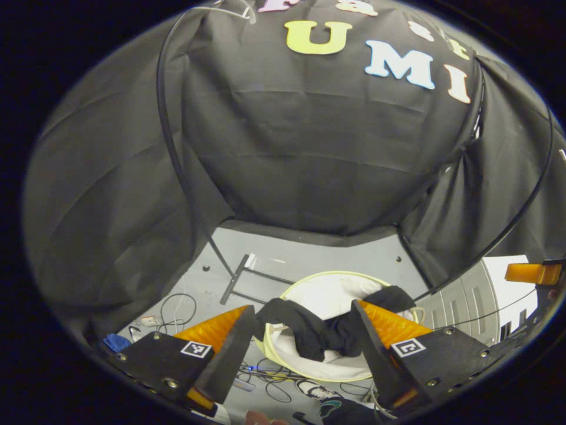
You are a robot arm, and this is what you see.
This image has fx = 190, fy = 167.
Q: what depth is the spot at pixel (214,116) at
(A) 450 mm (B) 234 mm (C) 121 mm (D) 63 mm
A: A
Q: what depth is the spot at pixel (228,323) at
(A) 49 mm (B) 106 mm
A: B
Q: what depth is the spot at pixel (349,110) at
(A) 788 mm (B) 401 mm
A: B
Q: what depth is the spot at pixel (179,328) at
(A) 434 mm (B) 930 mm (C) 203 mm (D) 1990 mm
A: A
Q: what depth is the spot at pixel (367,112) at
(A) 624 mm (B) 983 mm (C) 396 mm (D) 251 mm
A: C
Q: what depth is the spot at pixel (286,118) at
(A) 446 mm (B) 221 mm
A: A
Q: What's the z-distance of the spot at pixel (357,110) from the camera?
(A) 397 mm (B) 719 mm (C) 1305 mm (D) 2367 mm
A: A
